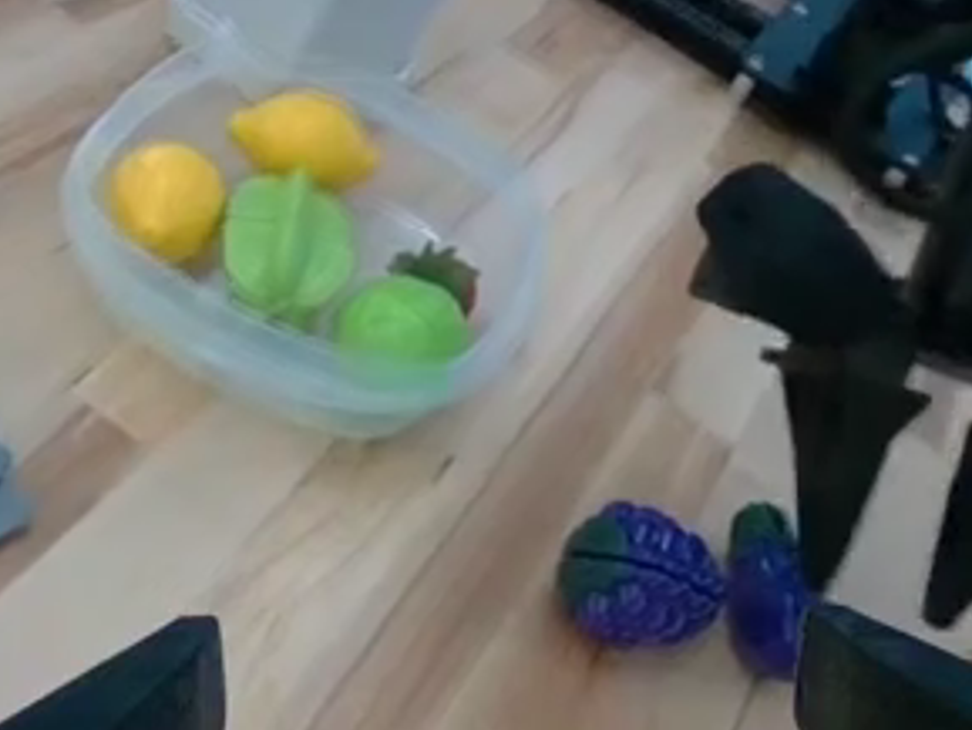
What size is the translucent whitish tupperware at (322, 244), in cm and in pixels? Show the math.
Physical size ≈ 17.6 cm
Edge pixels: (113, 105), (502, 365)
Apparent size = √((502 - 113)² + (365 - 105)²) = 468 px
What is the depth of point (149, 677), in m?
0.089
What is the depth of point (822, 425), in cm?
34.6
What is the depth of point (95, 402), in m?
0.382
